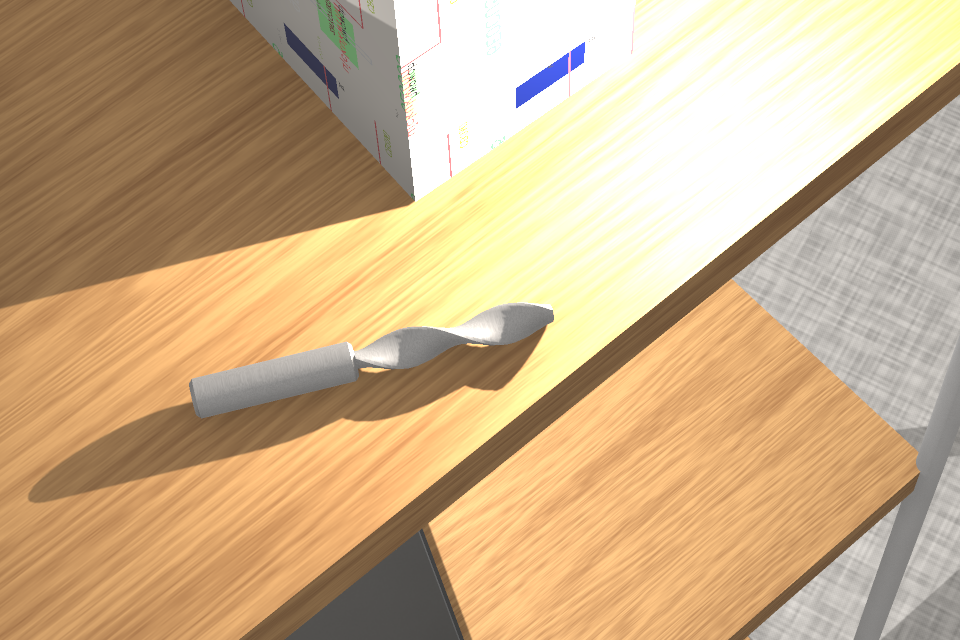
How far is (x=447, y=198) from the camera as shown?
0.506m

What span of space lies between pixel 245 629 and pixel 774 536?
37.8 cm

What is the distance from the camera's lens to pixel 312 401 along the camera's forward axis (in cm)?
48.2

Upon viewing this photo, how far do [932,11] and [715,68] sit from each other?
0.181 feet

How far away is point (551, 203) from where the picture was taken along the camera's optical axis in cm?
50.4

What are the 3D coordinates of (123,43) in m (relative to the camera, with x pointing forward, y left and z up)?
(0.530, 0.087, 0.067)

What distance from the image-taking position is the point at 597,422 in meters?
0.825

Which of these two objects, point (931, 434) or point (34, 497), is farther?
point (931, 434)

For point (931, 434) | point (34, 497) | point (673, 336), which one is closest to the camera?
point (34, 497)

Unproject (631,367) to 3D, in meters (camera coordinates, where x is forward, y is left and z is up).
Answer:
(0.835, -0.058, -0.018)

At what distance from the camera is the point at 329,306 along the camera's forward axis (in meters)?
0.493

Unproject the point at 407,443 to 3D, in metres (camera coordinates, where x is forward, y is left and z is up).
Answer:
(0.476, 0.016, -0.027)

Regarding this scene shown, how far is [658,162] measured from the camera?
50.9 centimetres

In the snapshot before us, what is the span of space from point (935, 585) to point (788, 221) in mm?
668

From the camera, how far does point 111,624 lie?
459 mm

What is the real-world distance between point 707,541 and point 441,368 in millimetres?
336

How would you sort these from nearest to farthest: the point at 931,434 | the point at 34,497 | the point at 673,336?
the point at 34,497
the point at 931,434
the point at 673,336

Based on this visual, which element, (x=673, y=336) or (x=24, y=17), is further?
(x=673, y=336)

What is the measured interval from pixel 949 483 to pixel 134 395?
0.762 meters

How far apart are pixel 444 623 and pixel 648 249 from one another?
312mm

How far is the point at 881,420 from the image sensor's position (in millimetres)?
821

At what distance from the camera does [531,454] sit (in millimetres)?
819

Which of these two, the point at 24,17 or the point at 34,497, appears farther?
the point at 24,17
